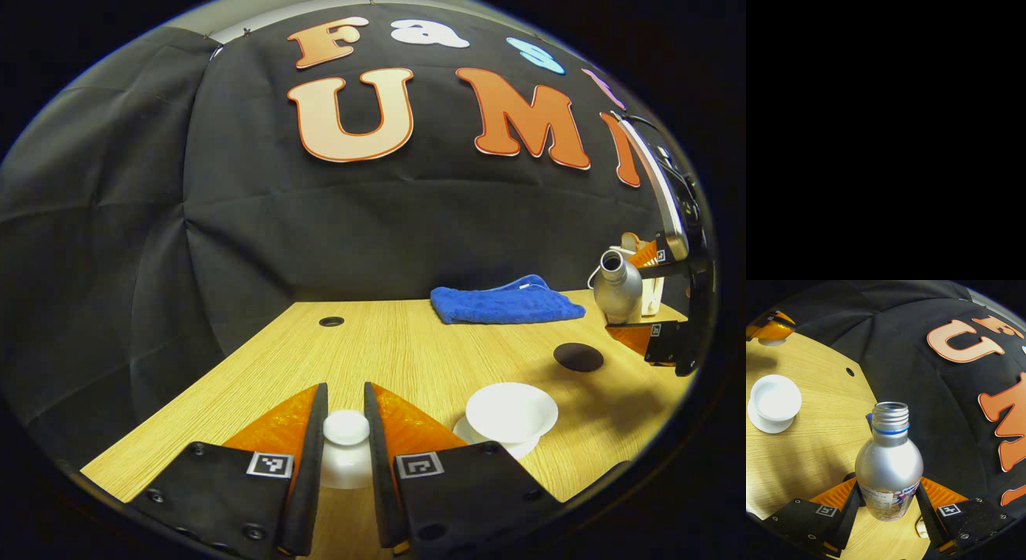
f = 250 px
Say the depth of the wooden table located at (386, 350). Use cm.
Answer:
40.6 centimetres
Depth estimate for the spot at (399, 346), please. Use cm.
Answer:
42.0 centimetres
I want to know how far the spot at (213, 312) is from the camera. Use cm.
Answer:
60.4 centimetres
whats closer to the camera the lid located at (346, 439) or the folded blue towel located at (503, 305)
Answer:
the lid
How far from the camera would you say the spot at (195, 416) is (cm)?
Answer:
19.5 centimetres
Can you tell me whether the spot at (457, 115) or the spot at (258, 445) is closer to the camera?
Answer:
the spot at (258, 445)
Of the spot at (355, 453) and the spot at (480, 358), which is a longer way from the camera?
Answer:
the spot at (480, 358)
